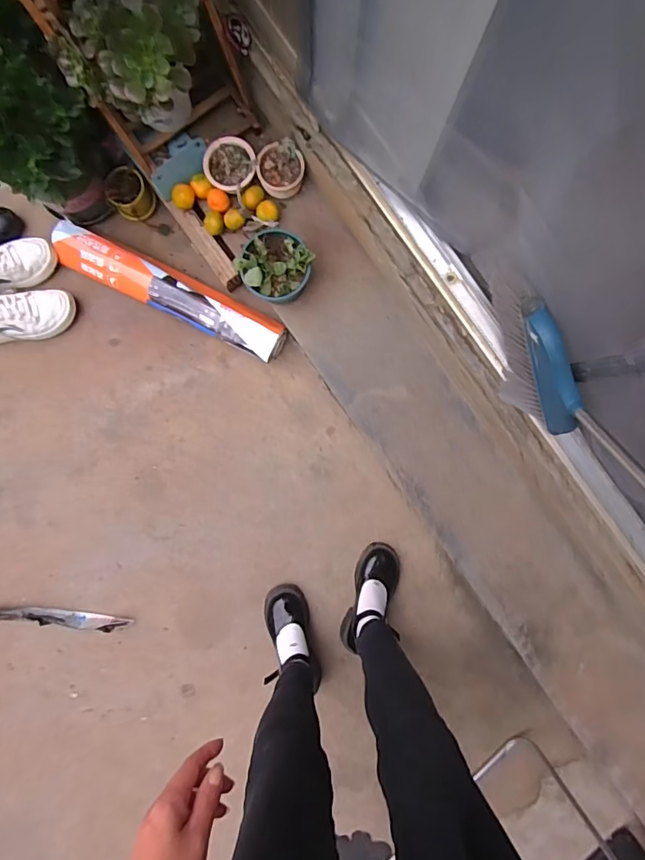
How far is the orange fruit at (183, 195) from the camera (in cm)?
104.9
